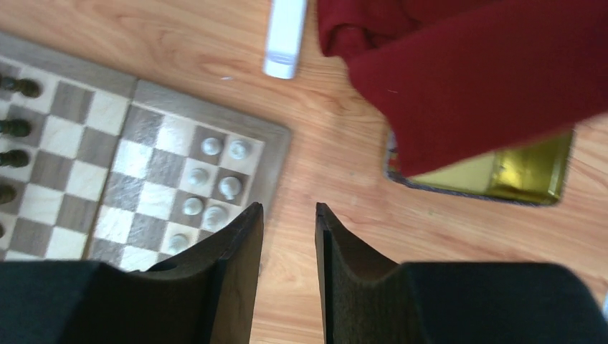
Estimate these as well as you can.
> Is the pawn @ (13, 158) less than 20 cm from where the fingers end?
No
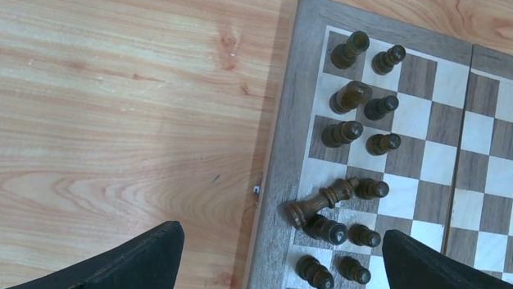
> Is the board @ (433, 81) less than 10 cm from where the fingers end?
No
